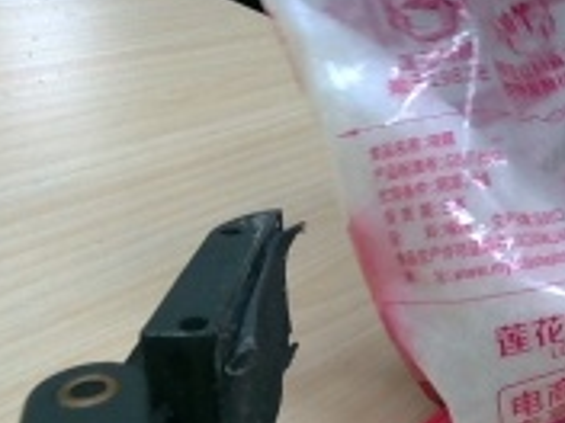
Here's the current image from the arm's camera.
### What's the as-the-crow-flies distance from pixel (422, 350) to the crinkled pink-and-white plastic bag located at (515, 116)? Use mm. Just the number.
62

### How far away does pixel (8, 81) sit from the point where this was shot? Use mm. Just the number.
373

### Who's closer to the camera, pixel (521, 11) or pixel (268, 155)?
pixel (521, 11)

